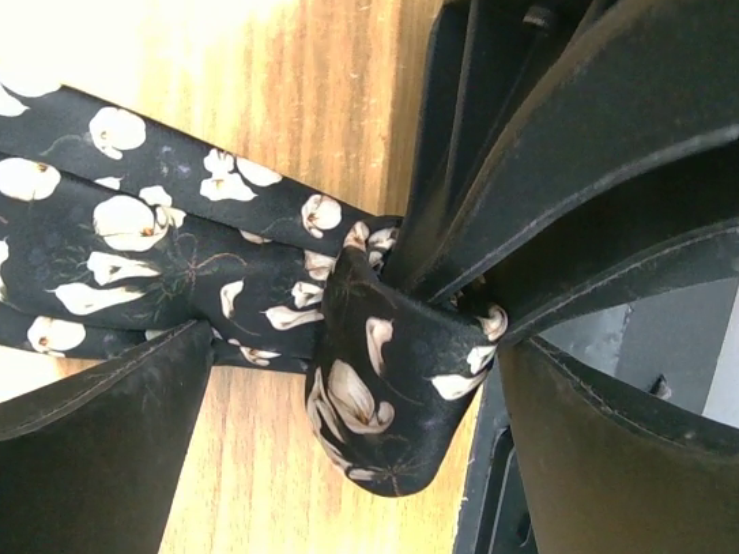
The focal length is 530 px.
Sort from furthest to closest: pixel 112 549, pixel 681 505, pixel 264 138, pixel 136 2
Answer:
pixel 264 138, pixel 136 2, pixel 112 549, pixel 681 505

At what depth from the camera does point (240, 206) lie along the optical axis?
0.14 metres

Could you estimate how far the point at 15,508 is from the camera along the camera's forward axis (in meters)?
0.07

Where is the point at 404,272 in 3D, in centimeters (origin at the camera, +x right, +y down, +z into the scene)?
(0.8, -0.1, 11.7)

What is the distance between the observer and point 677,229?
0.262 feet

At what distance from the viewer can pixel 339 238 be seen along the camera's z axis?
15.2 centimetres

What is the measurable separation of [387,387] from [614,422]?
0.05m

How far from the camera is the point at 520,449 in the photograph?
0.411ft

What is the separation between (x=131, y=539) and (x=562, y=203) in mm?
107

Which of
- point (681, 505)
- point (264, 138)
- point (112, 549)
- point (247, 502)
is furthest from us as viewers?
point (247, 502)

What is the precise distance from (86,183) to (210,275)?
0.04 meters

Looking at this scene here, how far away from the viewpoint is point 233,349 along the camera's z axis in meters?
0.15

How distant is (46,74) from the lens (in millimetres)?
120

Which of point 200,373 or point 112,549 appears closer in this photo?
point 112,549

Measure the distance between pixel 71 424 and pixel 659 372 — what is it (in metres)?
0.23

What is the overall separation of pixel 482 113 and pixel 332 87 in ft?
0.20

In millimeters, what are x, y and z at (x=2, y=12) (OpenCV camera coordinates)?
(-81, -58, 114)

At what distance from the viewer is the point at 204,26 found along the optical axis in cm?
13.0

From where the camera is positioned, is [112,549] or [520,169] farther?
[112,549]

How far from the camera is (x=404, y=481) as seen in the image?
0.410 feet

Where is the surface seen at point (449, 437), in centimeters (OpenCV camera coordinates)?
(1.8, 3.6, 12.2)

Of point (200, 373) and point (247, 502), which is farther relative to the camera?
point (247, 502)

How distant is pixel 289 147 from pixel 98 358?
0.08 meters
